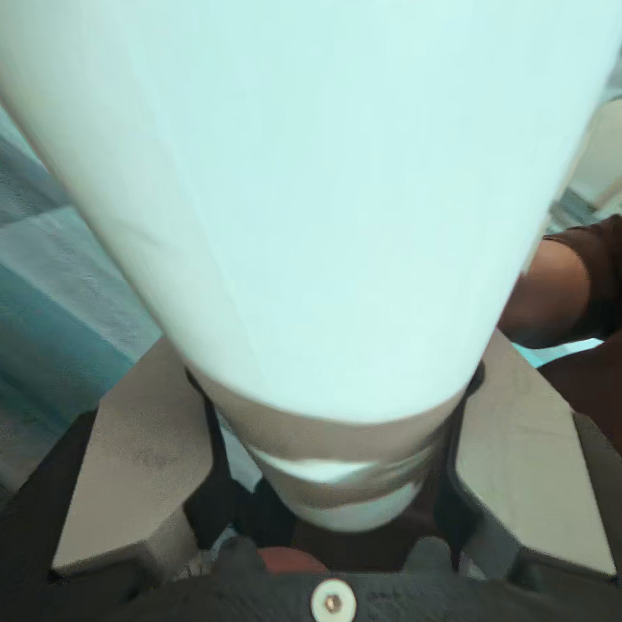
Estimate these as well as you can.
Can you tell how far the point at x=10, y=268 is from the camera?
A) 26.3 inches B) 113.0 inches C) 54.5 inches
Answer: C)
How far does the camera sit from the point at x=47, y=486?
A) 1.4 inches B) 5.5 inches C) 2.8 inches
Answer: C)
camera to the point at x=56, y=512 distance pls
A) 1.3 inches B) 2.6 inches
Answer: B)
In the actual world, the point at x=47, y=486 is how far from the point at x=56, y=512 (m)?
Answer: 0.007 meters
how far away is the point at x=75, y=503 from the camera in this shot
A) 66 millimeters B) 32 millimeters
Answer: A)
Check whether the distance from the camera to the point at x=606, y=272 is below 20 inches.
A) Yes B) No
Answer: A)
